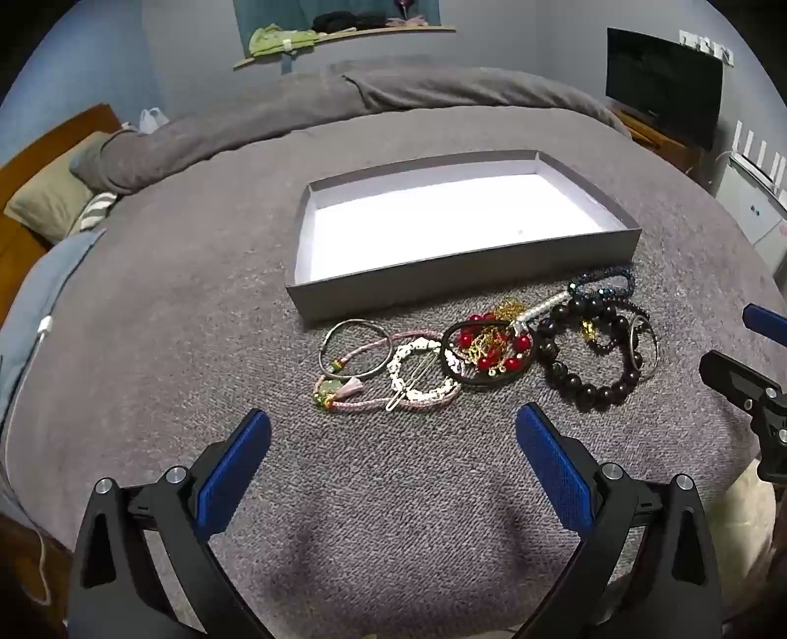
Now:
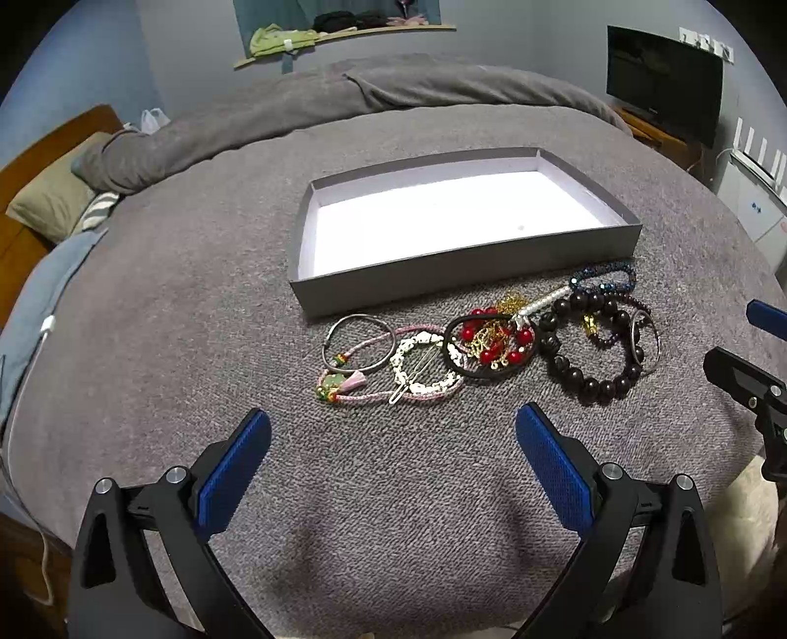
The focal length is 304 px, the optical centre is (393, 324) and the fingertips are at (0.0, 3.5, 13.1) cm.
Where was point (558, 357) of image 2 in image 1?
[556, 363]
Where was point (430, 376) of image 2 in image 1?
[427, 383]
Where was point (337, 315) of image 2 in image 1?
[335, 320]
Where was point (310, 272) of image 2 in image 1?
[306, 276]
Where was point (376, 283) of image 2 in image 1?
[373, 288]
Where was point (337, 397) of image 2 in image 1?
[333, 404]
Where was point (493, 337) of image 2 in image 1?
[490, 344]
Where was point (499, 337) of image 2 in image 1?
[496, 344]
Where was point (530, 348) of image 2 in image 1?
[529, 355]
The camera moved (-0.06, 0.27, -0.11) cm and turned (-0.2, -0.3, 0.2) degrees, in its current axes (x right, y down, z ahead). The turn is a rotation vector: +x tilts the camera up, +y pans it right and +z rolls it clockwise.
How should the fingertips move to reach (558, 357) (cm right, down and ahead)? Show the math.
Match in image 1: (556, 363)
Lens distortion: too large to triangulate
Estimated depth ≈ 17.0 cm
Right of the camera ≈ 10.4 cm
Down from the camera ≈ 2.1 cm
From the fingertips = (right, down, depth) − fingertips = (10.4, 2.1, 17.0) − (0.0, 3.5, 13.1) = (10.4, -1.4, 3.9) cm
Between the fingers? no
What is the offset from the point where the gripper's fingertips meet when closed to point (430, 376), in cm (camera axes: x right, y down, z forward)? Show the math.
Match in image 1: (427, 383)
Lens distortion: small
With the camera's turn undone = (427, 383) rotated by (0.2, 0.3, -0.2) degrees = (429, 382)
Shift in y = 382 − 376 = 6 px, too small to triangulate
Estimated depth ≈ 17.5 cm
Right of the camera = (x − centre x) × depth ÷ focal length = (430 − 393) × 17.5 ÷ 304 = 2.1 cm
Down from the camera = (y − centre y) × depth ÷ focal length = (376 − 324) × 17.5 ÷ 304 = 3.0 cm
From the fingertips = (right, down, depth) − fingertips = (2.1, 3.0, 17.5) − (0.0, 3.5, 13.1) = (2.1, -0.5, 4.4) cm
Between the fingers? no
